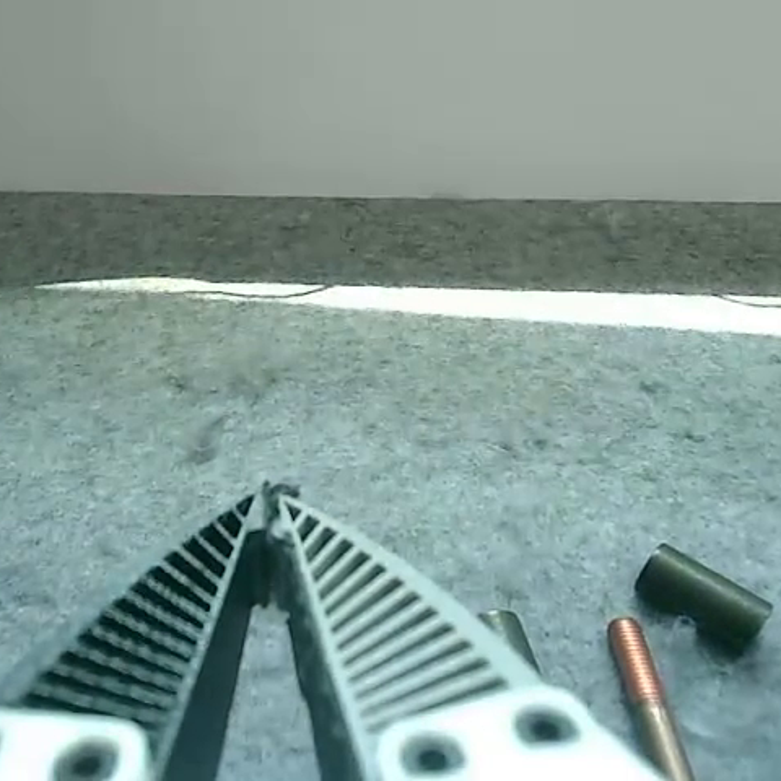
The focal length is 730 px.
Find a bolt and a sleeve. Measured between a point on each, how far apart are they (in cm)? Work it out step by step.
Bolt: at (645, 692), depth ≈ 20.4 cm
Sleeve: at (702, 596), depth ≈ 22.0 cm
Gap across the image ≈ 3.3 cm
Depth gap = 22.0 - 20.4 = 1.6 cm
Total distance = sqrt(gap across the image^2 + depth gap^2) = sqrt(3.3^2 + 1.6^2) = 3.7 cm
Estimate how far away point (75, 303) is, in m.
0.374
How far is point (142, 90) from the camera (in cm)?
42.8
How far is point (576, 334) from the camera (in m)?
0.344
